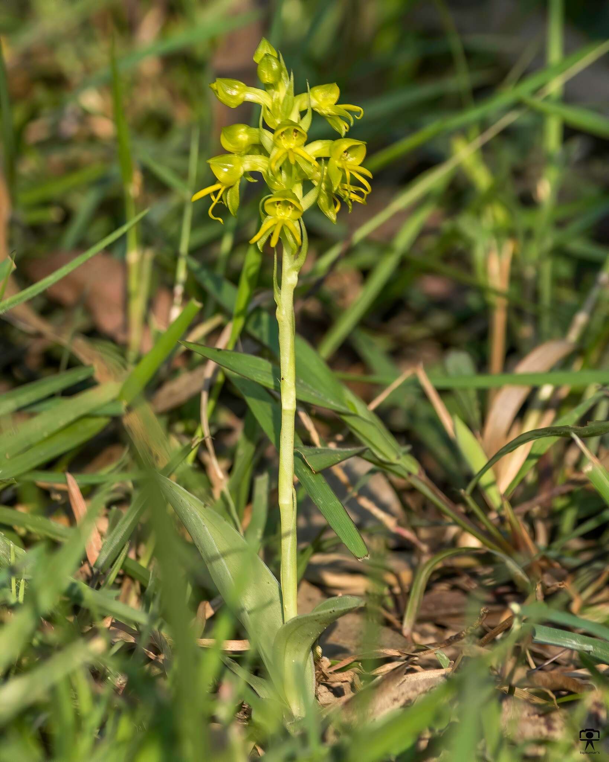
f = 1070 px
From one end to the other, the basal leaf seen at column 232, row 568 is roughly 51 millimetres.
The grass blade seen at column 301, row 467 has a depth from the camera of 270 millimetres.
The breadth of the yellow flower cluster is about 40 millimetres.
Of the broad green leaf seen at column 313, row 377 and the stem sheath, the one nearer the lens is the stem sheath.
The estimated length of the stem sheath is 85 millimetres.
